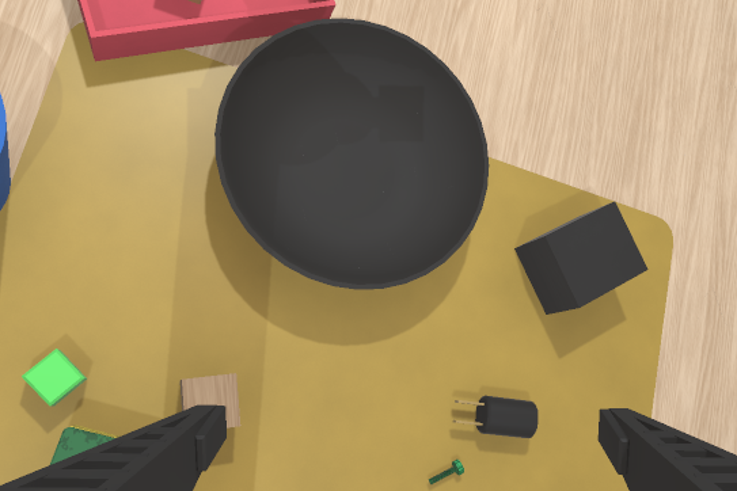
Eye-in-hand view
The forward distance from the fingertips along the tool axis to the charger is 31.1 centimetres.
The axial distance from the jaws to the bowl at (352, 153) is 35.6 centimetres.
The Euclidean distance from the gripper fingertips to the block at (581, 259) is 35.9 centimetres.
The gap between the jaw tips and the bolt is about 34.3 centimetres.
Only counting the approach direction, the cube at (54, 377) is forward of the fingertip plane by 23.8 centimetres.
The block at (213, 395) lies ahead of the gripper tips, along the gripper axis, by 25.3 centimetres.
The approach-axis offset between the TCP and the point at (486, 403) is 31.5 centimetres.
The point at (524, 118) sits 42.9 centimetres from the gripper's fingertips.
